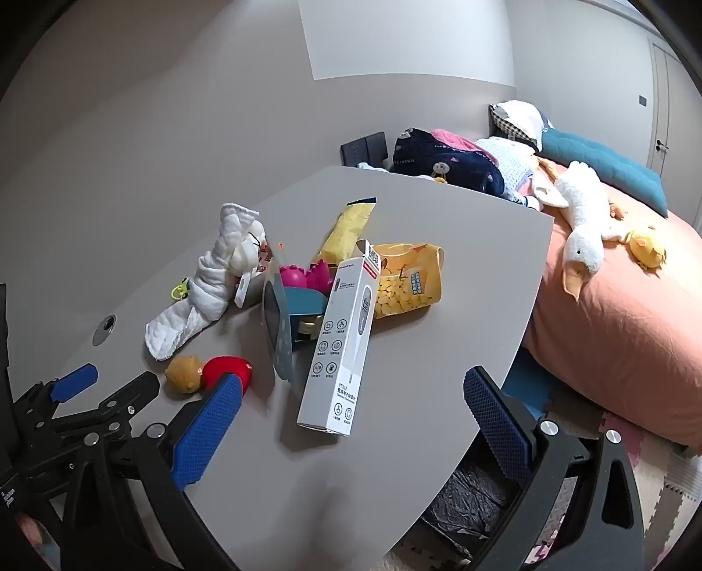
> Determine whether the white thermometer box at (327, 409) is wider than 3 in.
no
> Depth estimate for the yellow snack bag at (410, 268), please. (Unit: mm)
229 mm
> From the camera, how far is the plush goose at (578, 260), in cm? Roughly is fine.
54 cm
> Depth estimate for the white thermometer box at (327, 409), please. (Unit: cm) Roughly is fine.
16 cm
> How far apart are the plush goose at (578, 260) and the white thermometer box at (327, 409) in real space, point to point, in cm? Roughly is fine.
77 cm
